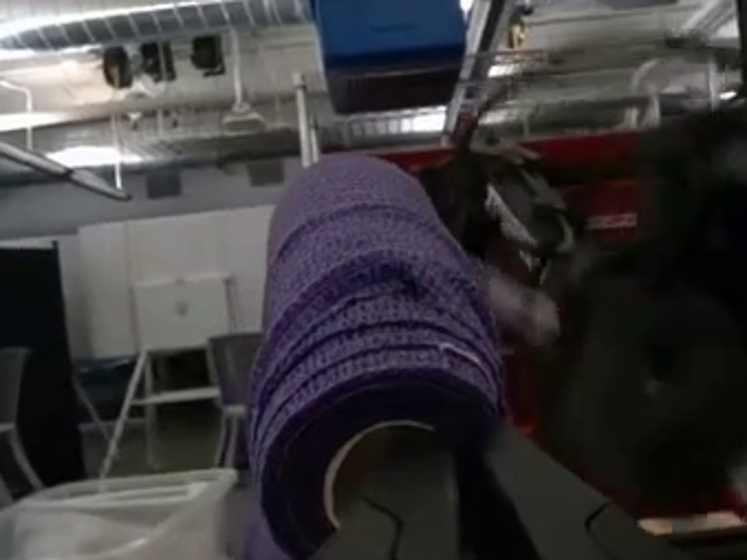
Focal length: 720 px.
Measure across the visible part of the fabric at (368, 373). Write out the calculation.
True span: about 3.7 cm
Edges: (257, 366), (501, 383)
Span in pixels = sqrt((501 - 257)^2 + (383 - 366)^2) = 245 px
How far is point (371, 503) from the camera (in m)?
0.075
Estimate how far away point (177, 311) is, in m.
4.541
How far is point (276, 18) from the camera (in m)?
4.091
